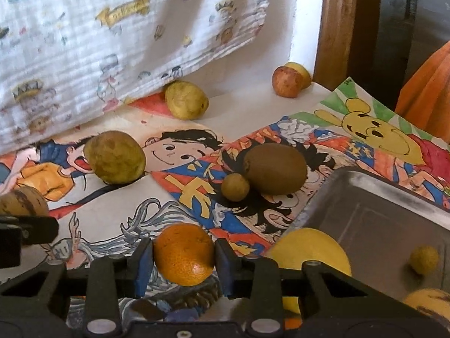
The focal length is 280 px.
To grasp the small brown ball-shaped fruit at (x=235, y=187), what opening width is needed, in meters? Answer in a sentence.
Measured across, the small brown ball-shaped fruit at (x=235, y=187) comes to 0.027 meters.

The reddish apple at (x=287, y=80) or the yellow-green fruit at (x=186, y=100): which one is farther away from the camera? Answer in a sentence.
Ranking the reddish apple at (x=287, y=80) and the yellow-green fruit at (x=186, y=100) by depth, the farther comes out as the reddish apple.

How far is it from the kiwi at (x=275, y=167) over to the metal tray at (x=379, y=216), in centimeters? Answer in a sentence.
Measured point to point, the kiwi at (x=275, y=167) and the metal tray at (x=379, y=216) are 13.0 centimeters apart.

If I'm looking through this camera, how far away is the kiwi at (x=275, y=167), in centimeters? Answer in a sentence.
The kiwi at (x=275, y=167) lies at roughly 25.3 centimeters from the camera.

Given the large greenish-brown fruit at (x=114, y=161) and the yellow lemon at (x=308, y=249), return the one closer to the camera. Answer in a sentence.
Between the large greenish-brown fruit at (x=114, y=161) and the yellow lemon at (x=308, y=249), the lens is nearest to the yellow lemon.

